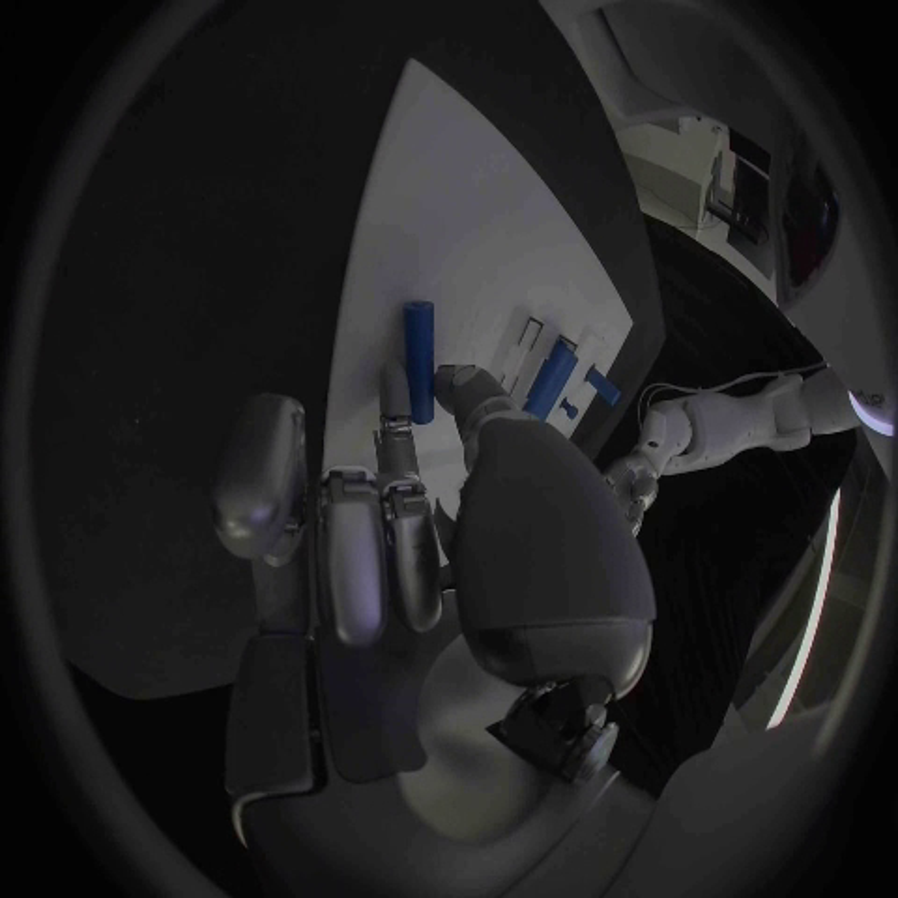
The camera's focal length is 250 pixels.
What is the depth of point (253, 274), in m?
0.073
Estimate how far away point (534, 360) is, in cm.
17.8
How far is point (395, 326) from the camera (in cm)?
11.9
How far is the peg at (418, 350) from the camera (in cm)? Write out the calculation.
Actual span ≈ 5.7 cm
Endpoints: (418, 302), (418, 423)
Apparent span = 423 − 302 = 121 px
Distance = focal length × actual span / apparent span = 250 × 5.7 / 121 = 11.8 cm
